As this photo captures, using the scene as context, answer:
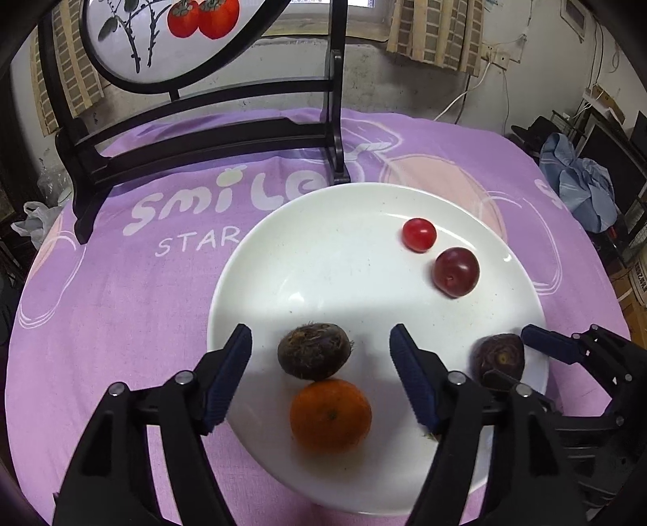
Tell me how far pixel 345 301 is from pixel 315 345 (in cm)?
5.9

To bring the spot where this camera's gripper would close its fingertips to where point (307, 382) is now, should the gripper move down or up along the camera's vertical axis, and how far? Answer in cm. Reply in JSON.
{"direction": "down", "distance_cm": 3.9}

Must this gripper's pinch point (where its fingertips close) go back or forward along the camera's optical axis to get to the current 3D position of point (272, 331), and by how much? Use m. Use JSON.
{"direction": "forward", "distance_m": 0.033}

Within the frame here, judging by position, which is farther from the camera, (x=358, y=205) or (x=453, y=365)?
(x=358, y=205)

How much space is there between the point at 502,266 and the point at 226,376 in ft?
0.748

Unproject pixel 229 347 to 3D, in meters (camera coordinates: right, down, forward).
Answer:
(-0.037, 0.033, 0.092)

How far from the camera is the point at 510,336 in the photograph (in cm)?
13.7

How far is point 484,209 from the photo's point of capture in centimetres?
23.9

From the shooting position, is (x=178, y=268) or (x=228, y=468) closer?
(x=228, y=468)

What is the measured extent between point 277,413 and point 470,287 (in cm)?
16.2

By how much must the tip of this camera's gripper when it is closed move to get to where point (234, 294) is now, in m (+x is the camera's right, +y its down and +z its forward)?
(-0.056, -0.016, 0.027)

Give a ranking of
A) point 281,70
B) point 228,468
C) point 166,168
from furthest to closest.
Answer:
1. point 281,70
2. point 166,168
3. point 228,468

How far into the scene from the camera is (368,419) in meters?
0.111

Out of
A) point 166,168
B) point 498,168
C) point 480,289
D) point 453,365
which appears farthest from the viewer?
point 498,168

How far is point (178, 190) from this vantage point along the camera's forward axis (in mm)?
247

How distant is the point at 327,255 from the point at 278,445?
14.3cm

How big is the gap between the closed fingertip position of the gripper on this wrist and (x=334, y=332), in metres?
0.011

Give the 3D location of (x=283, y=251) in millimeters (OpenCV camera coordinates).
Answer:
(-28, -12, 189)

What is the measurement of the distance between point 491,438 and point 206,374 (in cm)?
17.8

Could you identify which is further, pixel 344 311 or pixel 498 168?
pixel 498 168

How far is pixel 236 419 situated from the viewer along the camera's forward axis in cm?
10.8

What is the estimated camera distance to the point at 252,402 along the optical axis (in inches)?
4.89

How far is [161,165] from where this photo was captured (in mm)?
242

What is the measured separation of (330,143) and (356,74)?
69.5 cm

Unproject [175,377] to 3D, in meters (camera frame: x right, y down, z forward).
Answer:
(-0.050, 0.038, 0.069)

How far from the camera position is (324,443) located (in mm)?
102

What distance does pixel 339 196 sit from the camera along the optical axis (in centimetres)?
21.2
